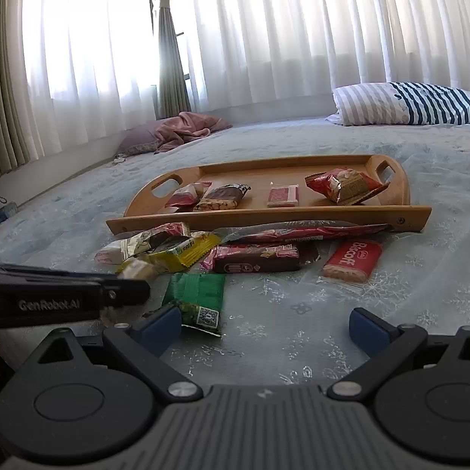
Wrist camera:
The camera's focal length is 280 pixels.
To pick up the green packet, how wide is it across (centimeters)? Return JSON. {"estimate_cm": 4.0}
Give the 3D distance separating the red pack near (354,259) and the wooden tray near (257,171). Answer in centimeters. Return JSON. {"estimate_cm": 32.9}
How far away from the viewer does the green packet sit (centimeters)? Return JSON. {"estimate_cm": 18.5}
